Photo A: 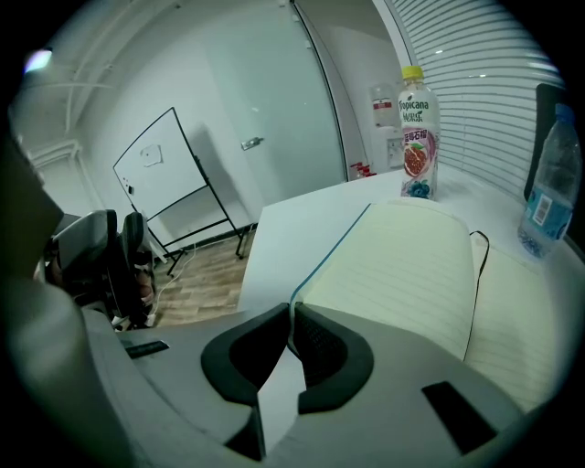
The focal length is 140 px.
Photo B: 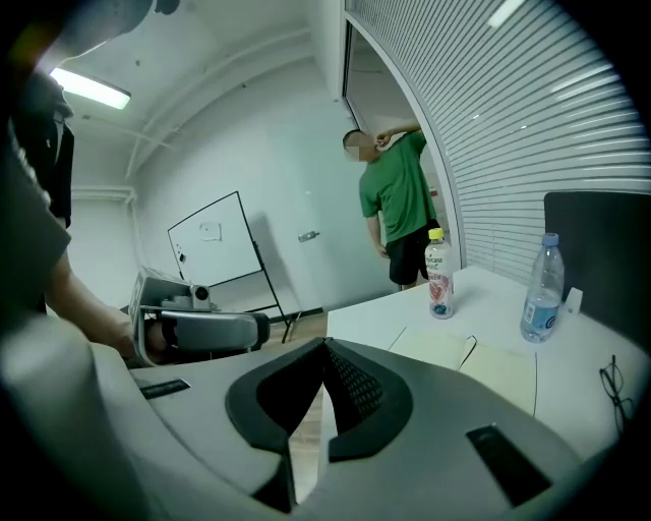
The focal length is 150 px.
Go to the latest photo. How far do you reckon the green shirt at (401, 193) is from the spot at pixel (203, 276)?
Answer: I get 218.9 cm.
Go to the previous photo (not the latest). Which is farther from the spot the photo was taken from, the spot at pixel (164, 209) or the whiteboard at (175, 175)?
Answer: The spot at pixel (164, 209), I'd say.
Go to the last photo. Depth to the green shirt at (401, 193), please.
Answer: 84.5 cm or so.
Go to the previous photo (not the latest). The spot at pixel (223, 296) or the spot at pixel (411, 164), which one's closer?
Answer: It looks like the spot at pixel (411, 164) is nearer.
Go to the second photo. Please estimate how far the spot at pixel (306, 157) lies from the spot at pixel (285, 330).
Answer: It comes to 189.3 cm.
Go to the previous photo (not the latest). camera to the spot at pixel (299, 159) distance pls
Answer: It's 123.9 cm away.
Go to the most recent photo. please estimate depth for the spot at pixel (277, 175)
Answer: 161.5 cm from the camera.
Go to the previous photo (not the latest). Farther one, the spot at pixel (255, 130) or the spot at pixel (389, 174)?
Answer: The spot at pixel (255, 130) is more distant.
